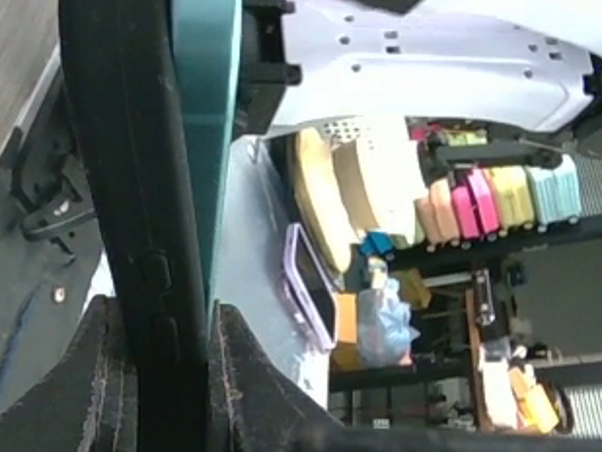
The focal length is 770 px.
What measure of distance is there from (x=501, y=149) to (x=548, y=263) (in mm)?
3667

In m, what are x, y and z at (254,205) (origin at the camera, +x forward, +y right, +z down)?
(0.827, -0.052, -0.022)

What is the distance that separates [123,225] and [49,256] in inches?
14.84

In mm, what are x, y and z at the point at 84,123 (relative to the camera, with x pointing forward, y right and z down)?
(81, -24, -11)

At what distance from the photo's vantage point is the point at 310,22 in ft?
1.500

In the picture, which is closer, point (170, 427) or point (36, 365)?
point (170, 427)

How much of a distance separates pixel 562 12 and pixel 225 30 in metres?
0.372

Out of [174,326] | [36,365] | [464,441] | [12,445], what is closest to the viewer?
[464,441]

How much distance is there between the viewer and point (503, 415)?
9.614 ft

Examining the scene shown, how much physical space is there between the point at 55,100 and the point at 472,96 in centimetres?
25.7

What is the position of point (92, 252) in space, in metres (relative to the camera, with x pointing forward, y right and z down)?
(0.484, -0.135, 0.017)

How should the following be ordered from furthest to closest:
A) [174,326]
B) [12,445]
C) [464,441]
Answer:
[174,326] > [12,445] > [464,441]

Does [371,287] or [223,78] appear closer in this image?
[223,78]

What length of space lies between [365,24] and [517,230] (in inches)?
174.93

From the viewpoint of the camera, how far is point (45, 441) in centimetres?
7.6

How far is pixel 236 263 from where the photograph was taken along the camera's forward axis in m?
0.742

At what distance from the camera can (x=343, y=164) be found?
36.47 inches

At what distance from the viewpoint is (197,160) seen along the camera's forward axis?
8.7 cm

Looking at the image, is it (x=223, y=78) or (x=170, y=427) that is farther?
(x=170, y=427)

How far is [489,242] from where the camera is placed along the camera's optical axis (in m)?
4.694

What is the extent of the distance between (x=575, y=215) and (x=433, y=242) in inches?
32.80

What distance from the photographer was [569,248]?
4917mm

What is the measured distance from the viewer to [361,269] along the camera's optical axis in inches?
148.40
